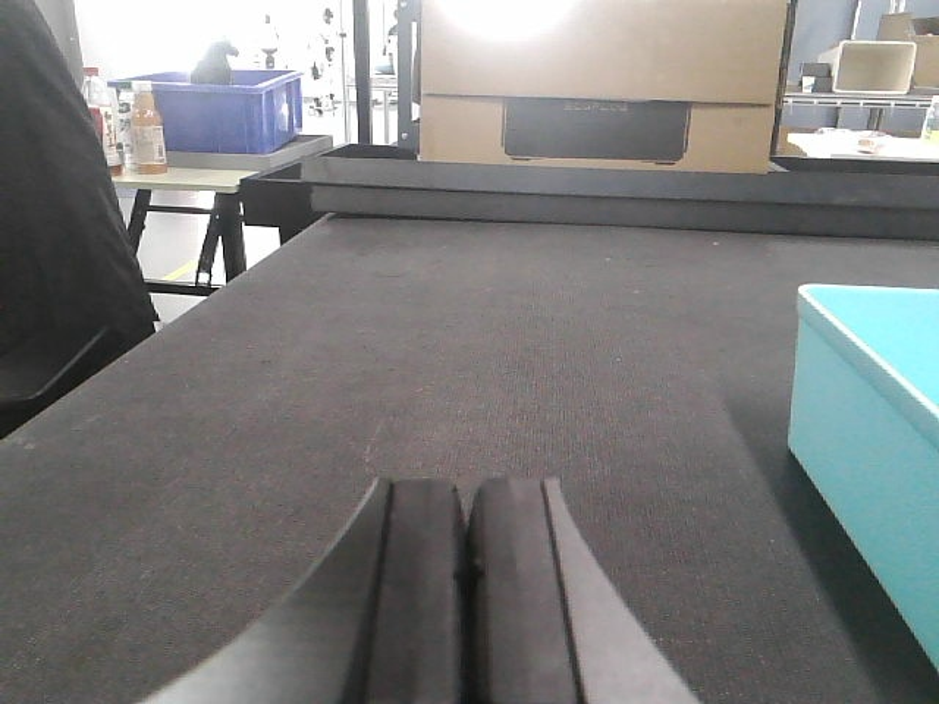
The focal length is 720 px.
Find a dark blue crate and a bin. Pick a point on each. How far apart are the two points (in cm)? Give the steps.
Dark blue crate: at (222, 110), depth: about 141.9 cm
Bin: at (869, 442), depth: about 34.2 cm
Difference across the image: about 78.5 cm
Depth difference = 141.9 - 34.2 = 107.7 cm
Straight-line distance = sqrt(difference across the image^2 + depth difference^2) = sqrt(78.5^2 + 107.7^2) = 133.3 cm
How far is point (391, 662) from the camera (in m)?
0.075
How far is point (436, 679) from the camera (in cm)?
7.4
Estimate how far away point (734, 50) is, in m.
0.922
